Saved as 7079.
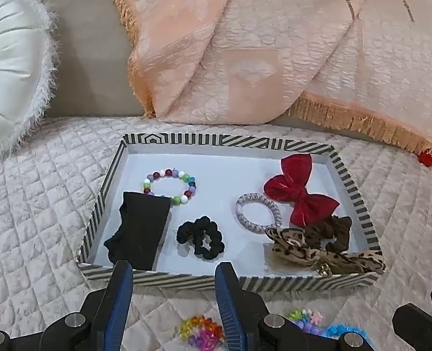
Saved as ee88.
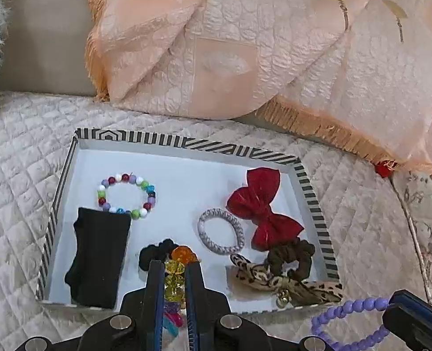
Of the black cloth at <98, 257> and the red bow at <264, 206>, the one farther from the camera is the red bow.
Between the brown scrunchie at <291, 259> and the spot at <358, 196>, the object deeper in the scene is the spot at <358, 196>.
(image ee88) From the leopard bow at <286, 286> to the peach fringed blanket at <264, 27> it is 36 centimetres.
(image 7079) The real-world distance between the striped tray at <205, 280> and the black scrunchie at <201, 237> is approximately 7 centimetres.
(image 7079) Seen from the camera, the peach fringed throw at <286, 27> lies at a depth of 41 centimetres.
